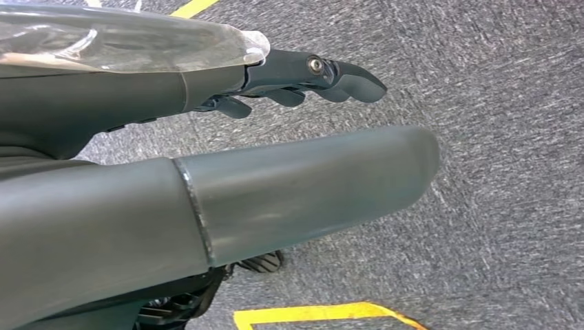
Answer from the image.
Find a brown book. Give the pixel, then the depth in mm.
not in frame
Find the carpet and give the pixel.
(495, 207)
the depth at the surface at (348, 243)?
approx. 908 mm
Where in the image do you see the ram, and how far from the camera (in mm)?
ram not visible
